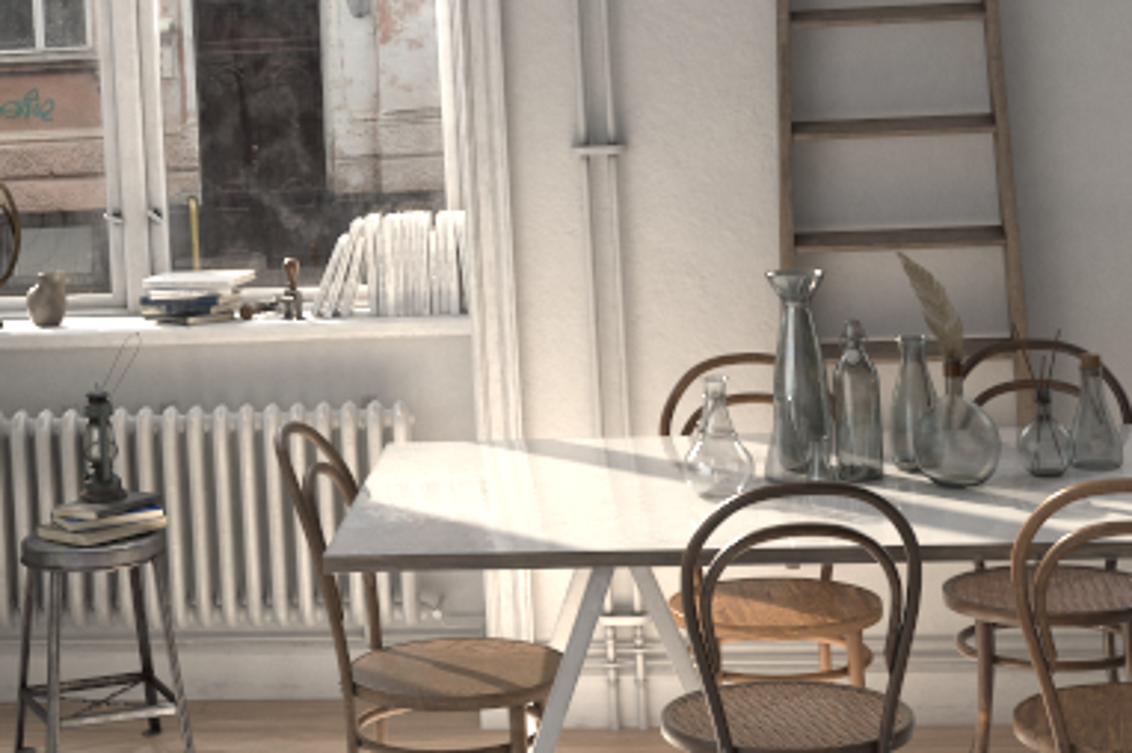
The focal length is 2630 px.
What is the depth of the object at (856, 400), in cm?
500.5
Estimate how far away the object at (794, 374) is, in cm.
513.1
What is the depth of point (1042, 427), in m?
4.89
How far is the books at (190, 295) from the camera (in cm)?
666.3
